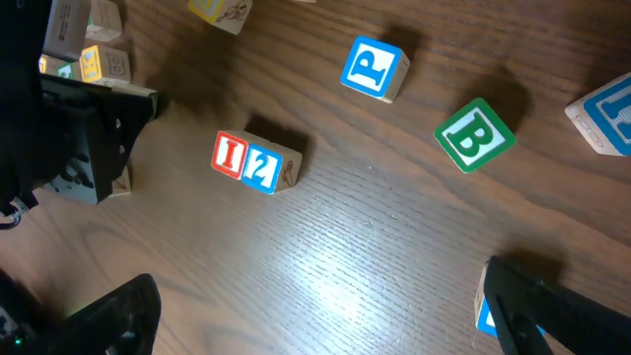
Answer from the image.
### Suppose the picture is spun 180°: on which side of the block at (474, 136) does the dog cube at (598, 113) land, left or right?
left

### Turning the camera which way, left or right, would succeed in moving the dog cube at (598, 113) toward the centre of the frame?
right

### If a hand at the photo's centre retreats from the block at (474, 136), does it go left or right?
left

